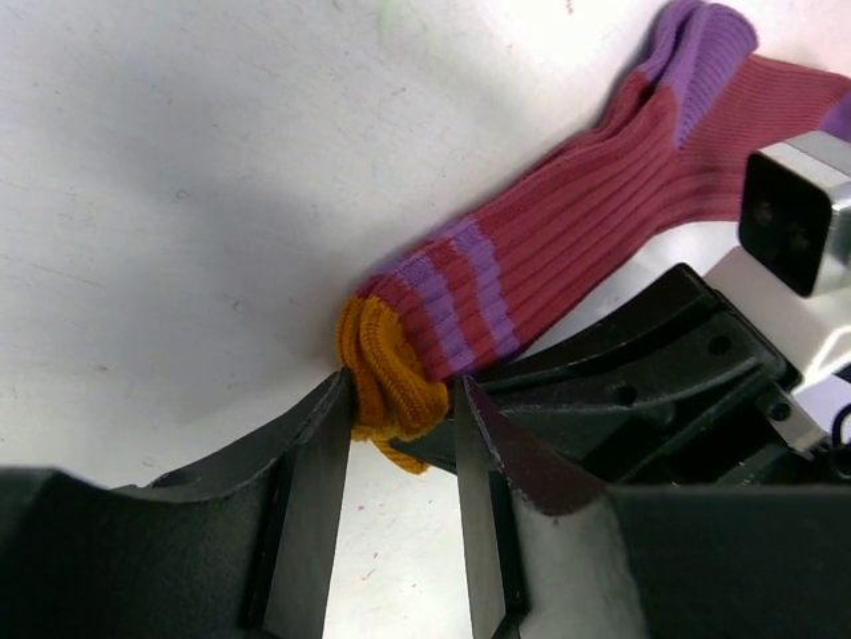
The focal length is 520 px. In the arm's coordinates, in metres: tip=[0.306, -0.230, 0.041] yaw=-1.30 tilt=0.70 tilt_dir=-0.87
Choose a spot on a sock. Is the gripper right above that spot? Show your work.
Sock: pixel (474, 296)
Spot straight below the gripper: (385, 368)
Offset right in the image ~ 0.041 m
Offset up in the image ~ 0.006 m
Image right, in the arm's axes = (cos(yaw), sin(yaw)) = (cos(-1.30), sin(-1.30)) = (0.267, -0.964)
Image up, in the arm's axes = (-sin(yaw), cos(yaw)) = (0.964, 0.267)
Move = offset right * image right + offset up * image up = 0.041 * (0.267, -0.964) + 0.006 * (0.964, 0.267) = (0.017, -0.038) m
Goal = tip + move = (0.306, -0.230) + (0.017, -0.038) = (0.323, -0.268) m
Length of the move = sqrt(0.017**2 + (-0.038)**2) = 0.042 m
Lined up (within 0.02 m)? 0.042 >= 0.02, so no
